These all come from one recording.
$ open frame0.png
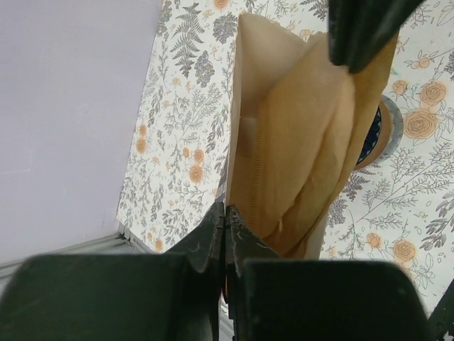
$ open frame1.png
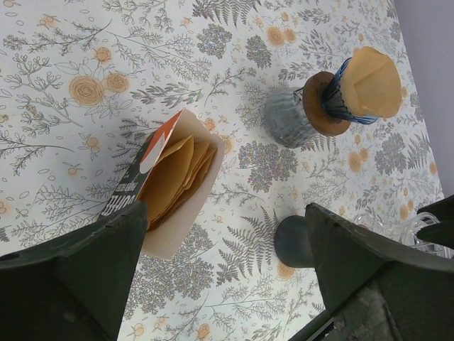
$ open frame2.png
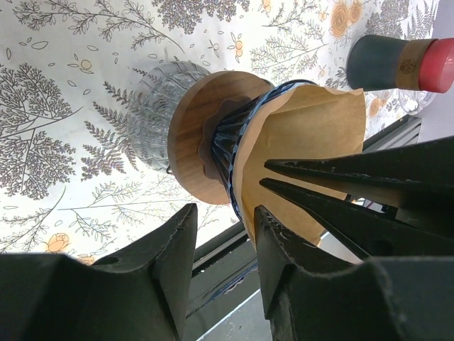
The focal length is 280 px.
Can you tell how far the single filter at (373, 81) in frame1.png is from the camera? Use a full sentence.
From the lens, the single filter at (373, 81) in frame1.png is about 39.8 cm away.
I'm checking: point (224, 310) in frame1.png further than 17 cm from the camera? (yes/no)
yes
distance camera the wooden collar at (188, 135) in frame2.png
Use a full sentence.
The distance between the camera and the wooden collar at (188, 135) in frame2.png comes out to 17.8 cm.
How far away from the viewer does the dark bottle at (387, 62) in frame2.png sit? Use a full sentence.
From where the picture was taken, the dark bottle at (387, 62) in frame2.png is about 40.8 cm away.
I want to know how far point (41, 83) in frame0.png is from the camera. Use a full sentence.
The distance between the camera and point (41, 83) in frame0.png comes out to 52.1 cm.
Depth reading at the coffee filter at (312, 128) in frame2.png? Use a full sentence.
The coffee filter at (312, 128) in frame2.png has a depth from the camera of 19.0 cm.
